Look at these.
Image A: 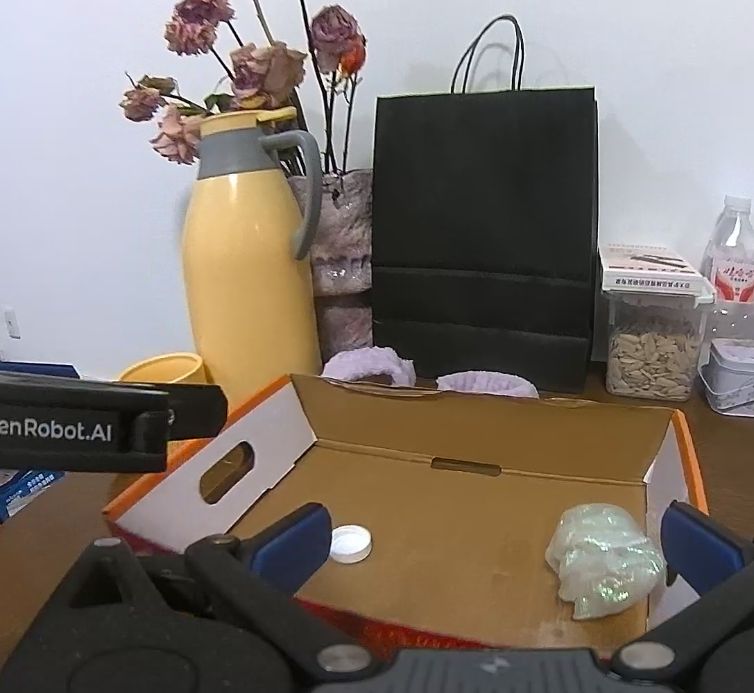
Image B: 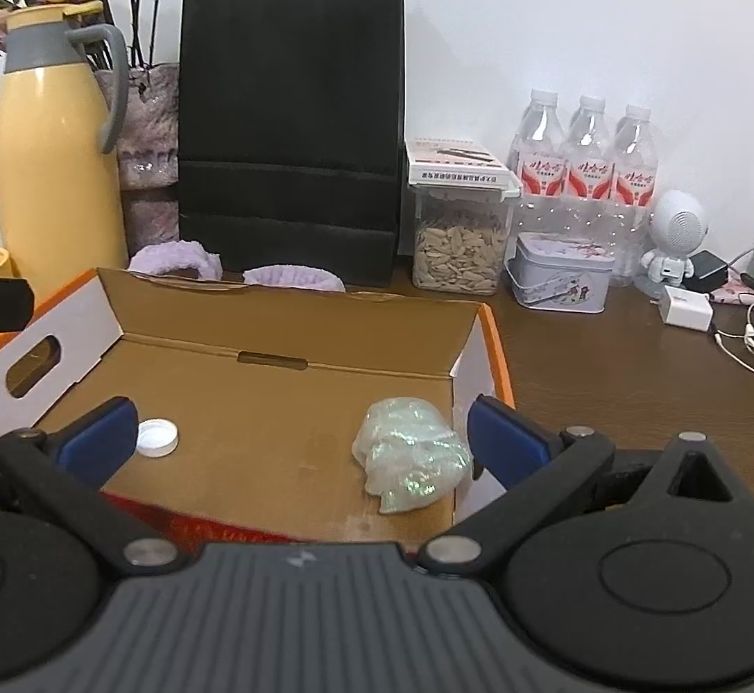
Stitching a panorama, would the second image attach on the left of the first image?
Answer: No.
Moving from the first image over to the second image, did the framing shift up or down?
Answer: Down.
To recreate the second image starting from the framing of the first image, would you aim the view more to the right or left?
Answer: Right.
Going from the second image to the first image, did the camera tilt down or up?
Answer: Up.
